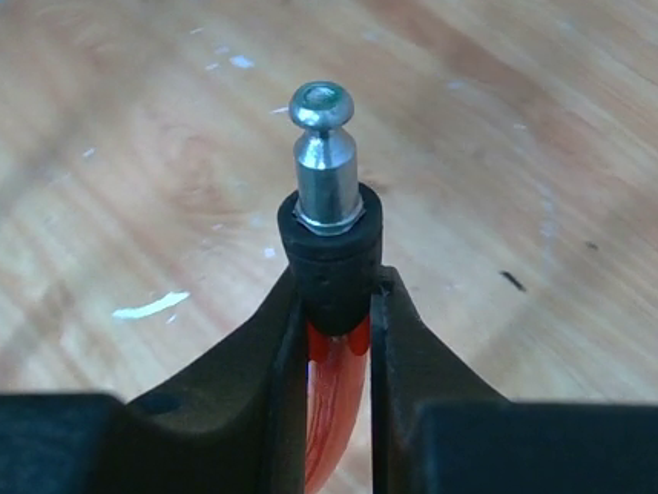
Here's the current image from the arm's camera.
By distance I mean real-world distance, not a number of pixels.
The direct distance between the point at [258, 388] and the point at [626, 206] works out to 183 mm.
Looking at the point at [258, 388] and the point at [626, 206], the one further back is the point at [626, 206].
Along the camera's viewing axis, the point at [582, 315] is 227 mm out.
